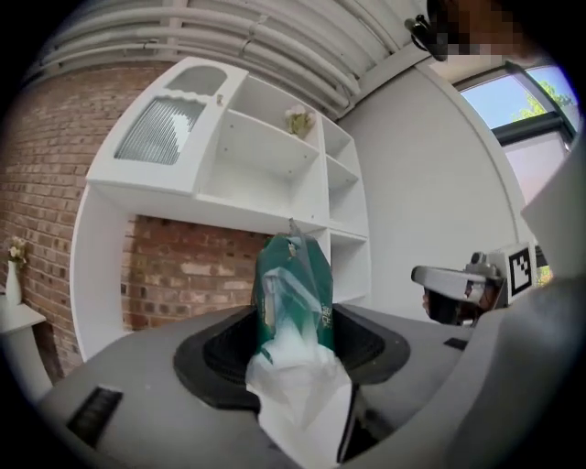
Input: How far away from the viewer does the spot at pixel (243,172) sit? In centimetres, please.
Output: 60.0 centimetres
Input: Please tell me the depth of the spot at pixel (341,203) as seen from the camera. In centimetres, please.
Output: 80.2 centimetres
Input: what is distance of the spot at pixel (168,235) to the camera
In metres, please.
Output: 0.459 metres
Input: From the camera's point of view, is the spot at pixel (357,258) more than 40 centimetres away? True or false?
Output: true
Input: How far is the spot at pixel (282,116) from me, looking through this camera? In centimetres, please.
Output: 64.7 centimetres
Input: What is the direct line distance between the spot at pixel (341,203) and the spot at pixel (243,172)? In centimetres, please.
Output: 57.0 centimetres
